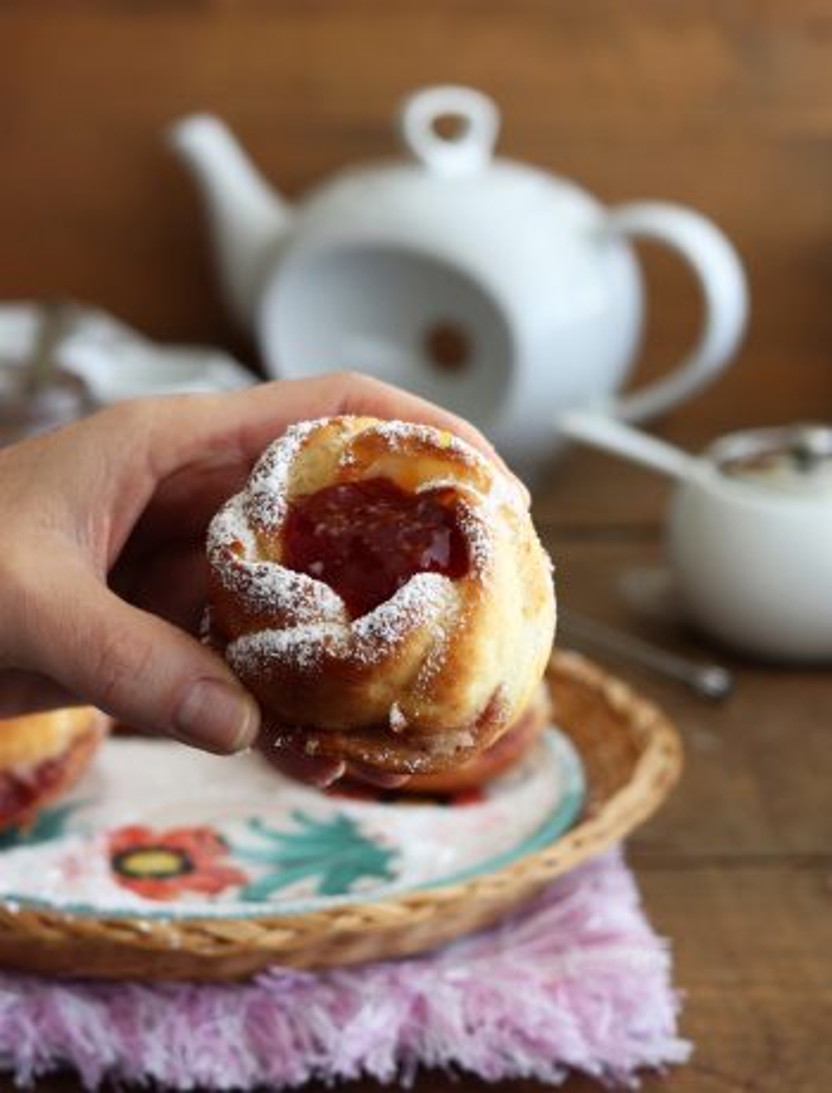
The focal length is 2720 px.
Does the teapot handle at (714, 291) measure less than 2 inches from side to side? Return a boolean. Answer: False
Okay, and how long is the white teapot? No need to be exact. Answer: 9 inches
In the real world, how wide is the golden brown pastry crust at (410, 637)? No need to be exact. Answer: 3 inches
Hey, which is nearer the camera, the golden brown pastry crust at (410, 637) or the white teapot? Answer: The golden brown pastry crust
